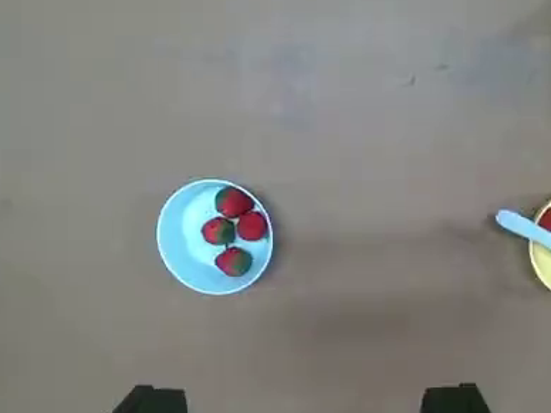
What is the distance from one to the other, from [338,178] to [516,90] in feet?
0.679

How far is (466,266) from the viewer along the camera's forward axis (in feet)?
1.902

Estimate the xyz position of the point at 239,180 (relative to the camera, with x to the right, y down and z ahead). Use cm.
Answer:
(-3.7, -2.7, 60.6)

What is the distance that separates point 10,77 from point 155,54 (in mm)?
161

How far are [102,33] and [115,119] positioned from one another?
9.0 cm

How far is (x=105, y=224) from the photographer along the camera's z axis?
636mm

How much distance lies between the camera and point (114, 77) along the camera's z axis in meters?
0.612

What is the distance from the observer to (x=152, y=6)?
595 millimetres

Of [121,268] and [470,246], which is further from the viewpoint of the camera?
[121,268]

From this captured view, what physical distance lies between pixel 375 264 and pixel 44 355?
15.82 inches

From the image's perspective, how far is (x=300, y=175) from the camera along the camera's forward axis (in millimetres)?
595

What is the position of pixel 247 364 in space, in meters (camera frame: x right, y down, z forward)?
(-0.031, 0.181, 0.634)

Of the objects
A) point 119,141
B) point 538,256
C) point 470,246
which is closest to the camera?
point 538,256

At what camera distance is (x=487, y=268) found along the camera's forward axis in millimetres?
576

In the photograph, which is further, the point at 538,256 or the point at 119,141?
the point at 119,141

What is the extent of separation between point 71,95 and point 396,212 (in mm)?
371

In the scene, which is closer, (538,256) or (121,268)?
(538,256)

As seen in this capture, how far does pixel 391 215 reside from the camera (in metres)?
0.585

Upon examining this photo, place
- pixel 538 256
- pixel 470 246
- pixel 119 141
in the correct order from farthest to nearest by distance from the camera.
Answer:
pixel 119 141
pixel 470 246
pixel 538 256

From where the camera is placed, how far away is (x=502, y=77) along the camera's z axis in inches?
21.59

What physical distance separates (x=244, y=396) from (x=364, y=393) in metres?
0.139

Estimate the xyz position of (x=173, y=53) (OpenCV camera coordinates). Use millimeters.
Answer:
(-105, -161, 598)

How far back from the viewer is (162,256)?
58.3cm
